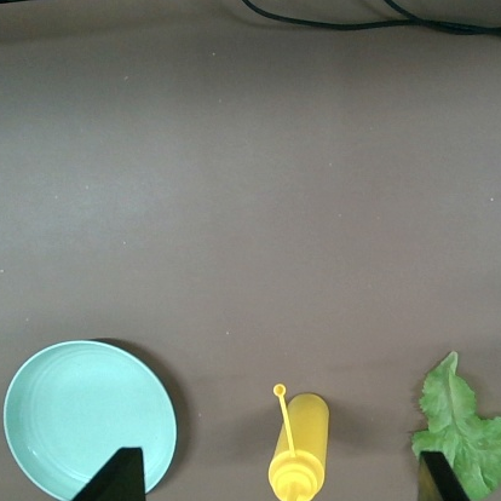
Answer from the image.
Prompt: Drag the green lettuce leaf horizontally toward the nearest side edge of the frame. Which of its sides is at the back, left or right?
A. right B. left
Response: B. left

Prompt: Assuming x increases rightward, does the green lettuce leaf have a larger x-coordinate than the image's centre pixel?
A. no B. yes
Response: B. yes

